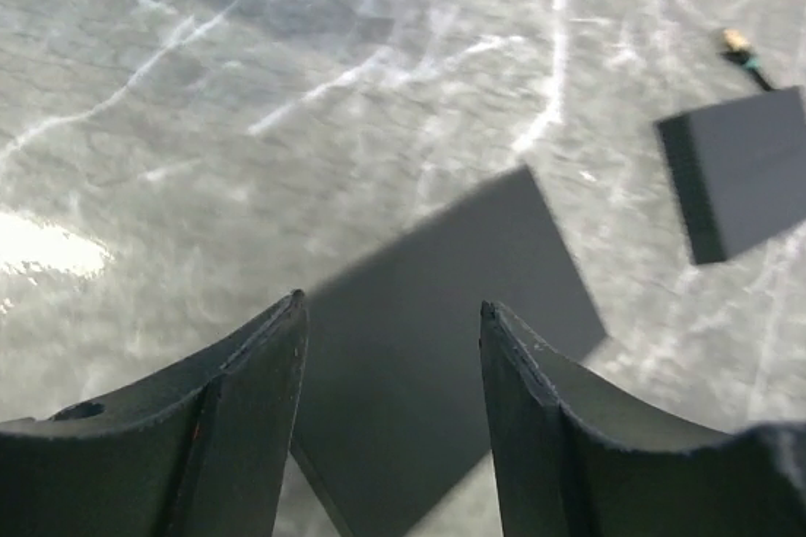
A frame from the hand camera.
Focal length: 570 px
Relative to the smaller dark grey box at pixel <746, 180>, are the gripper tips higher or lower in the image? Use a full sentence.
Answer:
In the image, the gripper tips appear lower than the smaller dark grey box at pixel <746, 180>.
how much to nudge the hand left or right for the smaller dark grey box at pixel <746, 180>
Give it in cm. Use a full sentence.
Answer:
For the fingers to line up with the smaller dark grey box at pixel <746, 180>, the hand should shift 22.4 centimeters to the right.
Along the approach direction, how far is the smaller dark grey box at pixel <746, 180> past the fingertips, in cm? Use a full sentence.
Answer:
The approach-axis offset between the TCP and the smaller dark grey box at pixel <746, 180> is 19.5 centimeters.
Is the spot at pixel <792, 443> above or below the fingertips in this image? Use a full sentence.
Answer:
In the image, the spot at pixel <792, 443> is below the fingertips.
